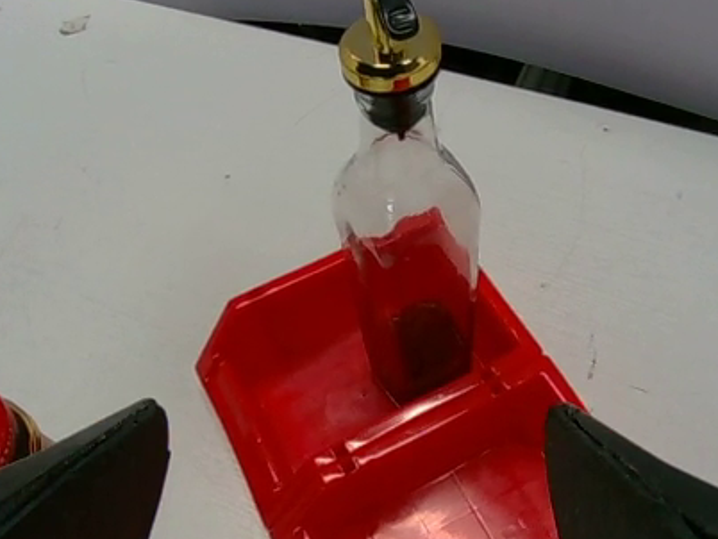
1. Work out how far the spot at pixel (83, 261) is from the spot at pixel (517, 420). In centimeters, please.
35.0 cm
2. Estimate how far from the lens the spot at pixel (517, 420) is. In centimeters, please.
39.6 cm
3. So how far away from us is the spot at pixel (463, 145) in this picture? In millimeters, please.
568 mm
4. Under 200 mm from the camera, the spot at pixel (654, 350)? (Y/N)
N
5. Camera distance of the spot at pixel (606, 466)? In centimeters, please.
10.4 cm
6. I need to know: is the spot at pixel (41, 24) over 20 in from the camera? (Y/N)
Y
